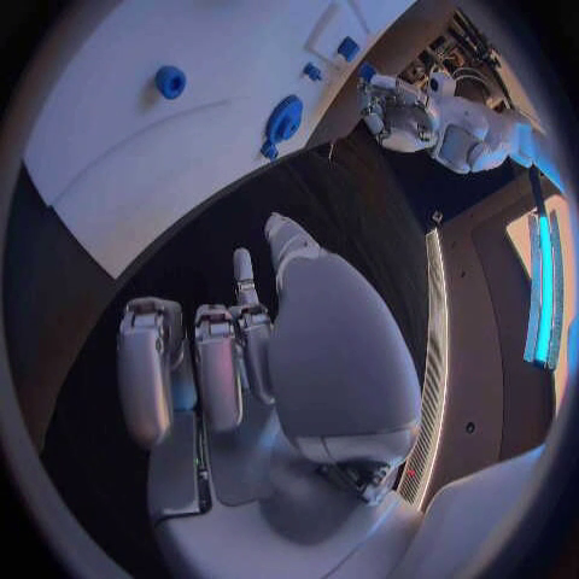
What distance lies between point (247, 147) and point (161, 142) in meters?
0.125

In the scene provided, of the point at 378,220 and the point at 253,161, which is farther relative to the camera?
the point at 378,220

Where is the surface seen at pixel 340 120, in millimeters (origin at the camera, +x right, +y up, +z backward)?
(156, 382, -349)

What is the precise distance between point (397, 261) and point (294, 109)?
4.614ft

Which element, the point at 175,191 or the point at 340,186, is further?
the point at 340,186

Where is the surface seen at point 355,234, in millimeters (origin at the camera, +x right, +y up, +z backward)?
(448, 283, -969)

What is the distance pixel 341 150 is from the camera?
1183 millimetres

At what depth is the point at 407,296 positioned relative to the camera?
1.167m

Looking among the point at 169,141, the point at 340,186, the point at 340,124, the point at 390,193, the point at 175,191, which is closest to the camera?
the point at 169,141

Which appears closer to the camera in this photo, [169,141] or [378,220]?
[169,141]

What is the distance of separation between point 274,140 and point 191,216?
0.460ft

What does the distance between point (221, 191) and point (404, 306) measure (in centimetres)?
141.6

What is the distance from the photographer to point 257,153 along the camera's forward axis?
0.685 ft

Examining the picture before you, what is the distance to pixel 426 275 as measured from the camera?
1.534 metres

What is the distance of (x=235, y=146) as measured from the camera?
15.9cm

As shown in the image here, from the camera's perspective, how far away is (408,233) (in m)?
1.484

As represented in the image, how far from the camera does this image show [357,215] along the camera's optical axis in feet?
3.401

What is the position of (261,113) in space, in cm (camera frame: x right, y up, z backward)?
(-2.8, 16.0, -14.4)

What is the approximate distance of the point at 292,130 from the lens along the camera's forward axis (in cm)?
18.7

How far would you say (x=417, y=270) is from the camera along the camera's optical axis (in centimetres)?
140.5

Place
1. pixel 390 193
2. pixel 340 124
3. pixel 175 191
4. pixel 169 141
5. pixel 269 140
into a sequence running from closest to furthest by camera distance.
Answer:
pixel 169 141 → pixel 175 191 → pixel 269 140 → pixel 340 124 → pixel 390 193

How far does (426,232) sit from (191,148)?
9.554ft

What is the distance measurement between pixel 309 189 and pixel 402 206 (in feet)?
5.011
